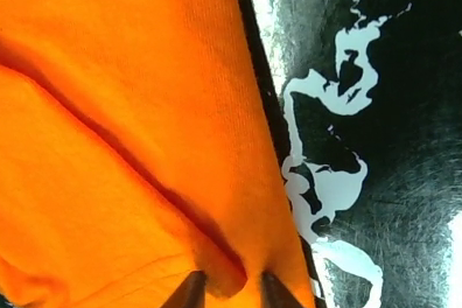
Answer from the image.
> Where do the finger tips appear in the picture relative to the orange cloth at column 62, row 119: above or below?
Below
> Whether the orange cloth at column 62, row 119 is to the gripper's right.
No
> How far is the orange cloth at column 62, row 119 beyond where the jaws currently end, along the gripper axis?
0.027 metres
